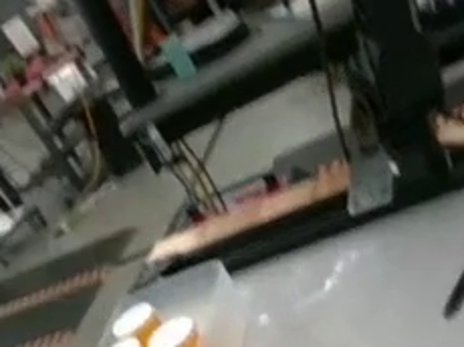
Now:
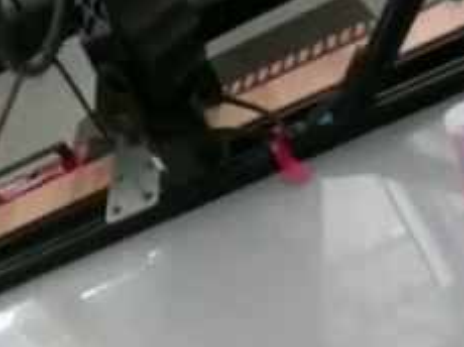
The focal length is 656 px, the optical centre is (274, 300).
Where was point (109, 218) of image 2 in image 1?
[351, 211]
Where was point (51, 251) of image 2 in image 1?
[300, 233]
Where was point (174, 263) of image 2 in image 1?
[403, 243]
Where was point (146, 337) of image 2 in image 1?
[382, 293]
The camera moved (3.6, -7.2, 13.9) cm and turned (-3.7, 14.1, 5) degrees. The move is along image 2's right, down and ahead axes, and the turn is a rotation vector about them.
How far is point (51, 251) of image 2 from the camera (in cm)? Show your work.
Same point in image 1: (300, 233)
Lens distortion: small
Corrected for the turn = (300, 233) rotated by (3.7, -14.1, -5) degrees = (128, 193)
Parallax in x = 128 - 51 = 77 px
Pixels from centre = 128 - 274 = -146 px
Depth = (focal length * move right - pixels from centre * move ahead) / parallax = (656 * 3.6 - (-146) * 13.9) / 77 = (2361.6 - (-2029.4)) / 77 = 4391 / 77 = 57.0 cm
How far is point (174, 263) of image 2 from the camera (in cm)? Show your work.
Same point in image 1: (403, 243)
Lens distortion: small
Corrected for the turn = (403, 243) rotated by (3.7, -14.1, -5) degrees = (233, 197)
Parallax in y = 197 - 263 = -66 px
Pixels from centre = 197 - 300 = -103 px
Depth = (focal length * move down - pixels from centre * move ahead) / parallax = (656 * (-7.2) - (-103) * 13.9) / (-66) = (-4723.2 - (-1431.7)) / (-66) = -3291.5 / (-66) = 49.9 cm
